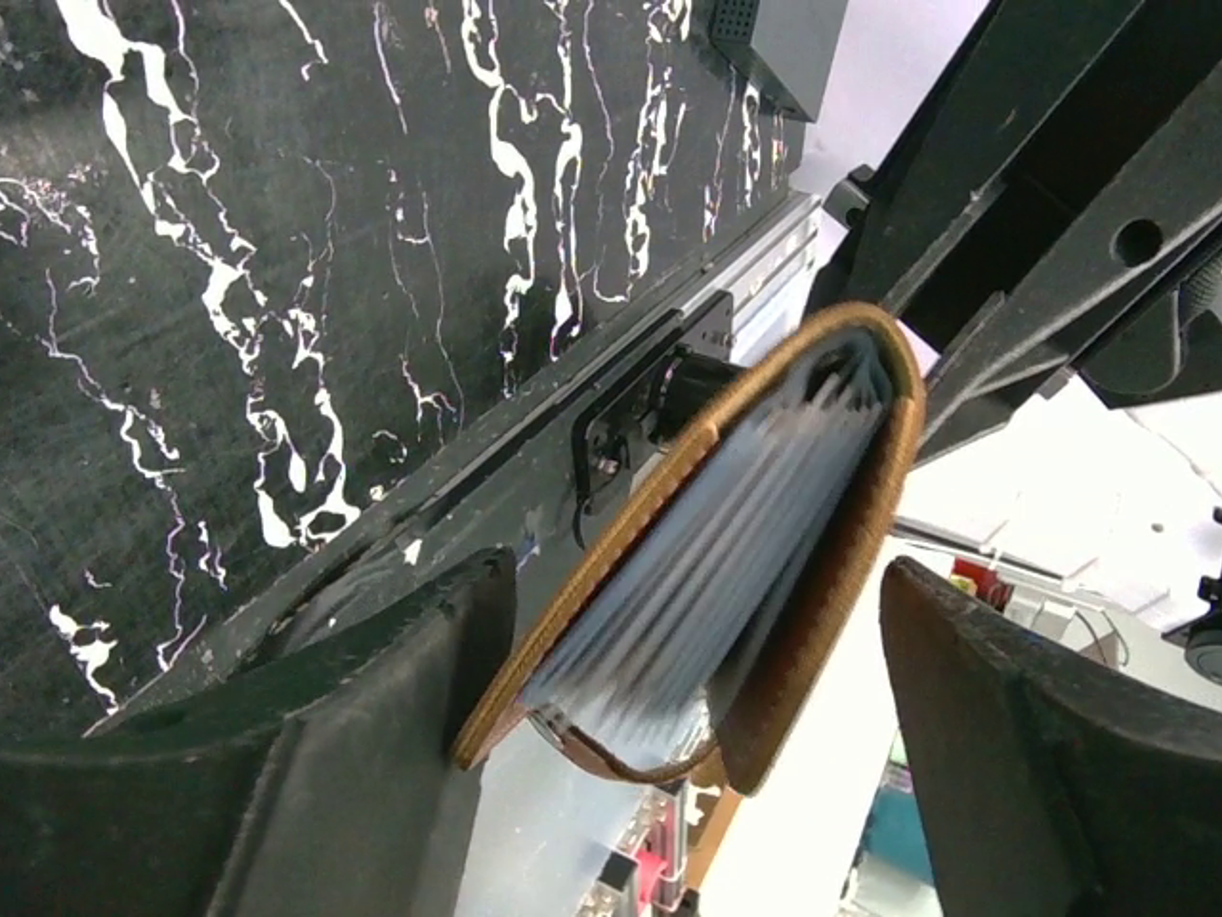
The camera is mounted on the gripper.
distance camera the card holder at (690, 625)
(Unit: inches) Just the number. 4.6
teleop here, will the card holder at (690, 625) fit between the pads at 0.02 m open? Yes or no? no
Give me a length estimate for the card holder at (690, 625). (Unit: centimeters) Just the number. 8.0
